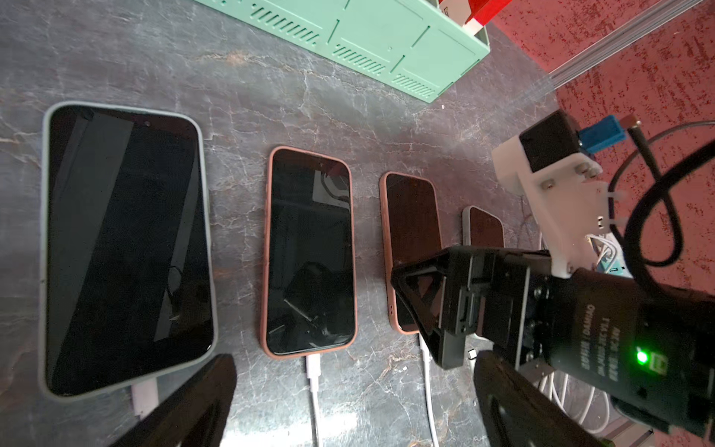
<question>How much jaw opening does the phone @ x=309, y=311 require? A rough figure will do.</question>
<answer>About 7 centimeters.</answer>
